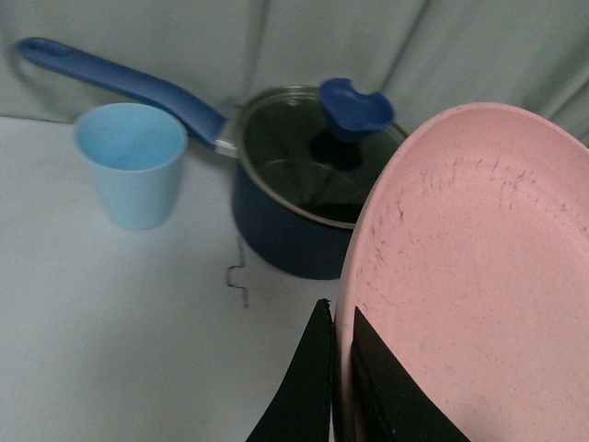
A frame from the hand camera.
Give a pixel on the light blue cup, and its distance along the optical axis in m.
[133, 161], 0.320 meters
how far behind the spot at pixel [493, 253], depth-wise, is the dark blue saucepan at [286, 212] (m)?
The dark blue saucepan at [286, 212] sits 0.103 meters further back.
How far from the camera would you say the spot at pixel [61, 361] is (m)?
0.245 meters, roughly.
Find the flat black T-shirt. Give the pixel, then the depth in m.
This photo doesn't show any flat black T-shirt.
